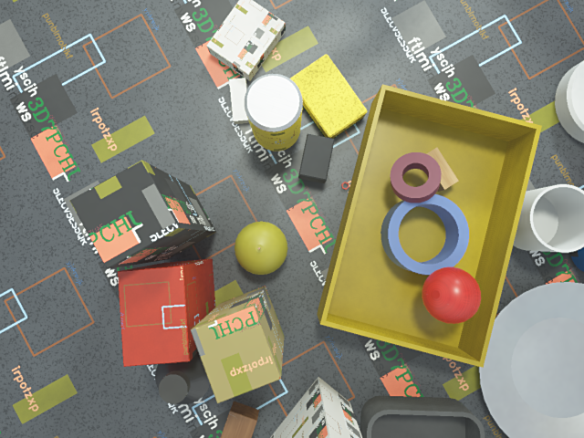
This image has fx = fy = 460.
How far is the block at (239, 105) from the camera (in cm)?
62.7
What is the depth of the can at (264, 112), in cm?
50.9
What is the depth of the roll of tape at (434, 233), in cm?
56.6
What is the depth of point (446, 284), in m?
0.52
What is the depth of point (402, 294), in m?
0.62
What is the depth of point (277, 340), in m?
0.52
